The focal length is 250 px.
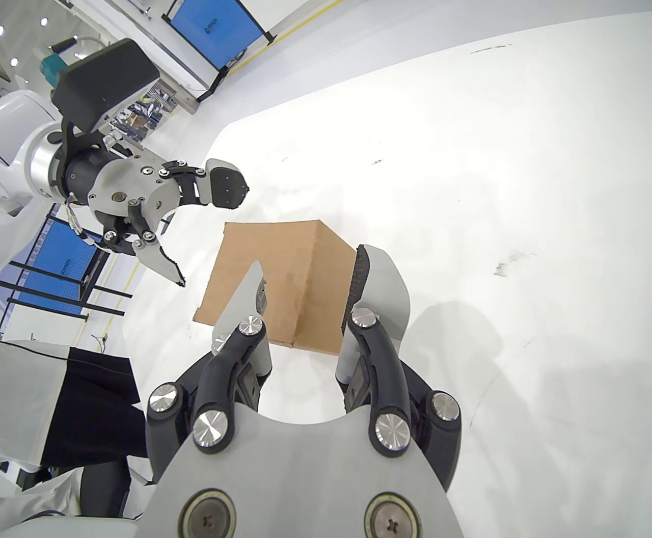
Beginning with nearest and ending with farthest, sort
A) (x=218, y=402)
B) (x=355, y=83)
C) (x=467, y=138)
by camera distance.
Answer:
(x=218, y=402) < (x=467, y=138) < (x=355, y=83)

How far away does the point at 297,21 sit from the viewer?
250.0 centimetres

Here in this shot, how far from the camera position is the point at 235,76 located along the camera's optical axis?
320.5 centimetres

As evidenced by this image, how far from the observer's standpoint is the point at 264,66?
8.480 feet

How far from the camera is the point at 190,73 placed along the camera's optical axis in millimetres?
3546

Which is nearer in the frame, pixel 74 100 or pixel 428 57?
pixel 74 100

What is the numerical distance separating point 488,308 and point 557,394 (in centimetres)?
5.4

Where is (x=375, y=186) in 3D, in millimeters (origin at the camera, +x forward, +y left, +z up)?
(242, -65, 77)

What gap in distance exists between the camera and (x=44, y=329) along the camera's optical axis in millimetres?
3182

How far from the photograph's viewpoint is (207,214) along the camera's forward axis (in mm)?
501

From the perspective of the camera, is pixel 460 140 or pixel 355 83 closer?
pixel 460 140

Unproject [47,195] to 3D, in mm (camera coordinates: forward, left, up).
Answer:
(219, 245, 65)

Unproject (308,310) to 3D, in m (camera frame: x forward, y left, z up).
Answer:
(0.137, 0.001, -0.026)

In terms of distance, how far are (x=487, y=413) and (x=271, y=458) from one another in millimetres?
139

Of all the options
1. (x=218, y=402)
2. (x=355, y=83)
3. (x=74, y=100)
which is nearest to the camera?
(x=218, y=402)

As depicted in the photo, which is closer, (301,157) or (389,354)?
(389,354)

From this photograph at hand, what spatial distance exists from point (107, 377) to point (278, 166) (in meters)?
0.791

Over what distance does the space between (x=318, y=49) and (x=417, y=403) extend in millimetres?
2566

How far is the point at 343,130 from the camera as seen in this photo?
309mm

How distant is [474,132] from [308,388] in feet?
0.852

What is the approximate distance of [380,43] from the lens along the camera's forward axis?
1409 mm

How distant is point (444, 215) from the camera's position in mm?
186

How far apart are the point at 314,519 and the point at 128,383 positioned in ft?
3.094
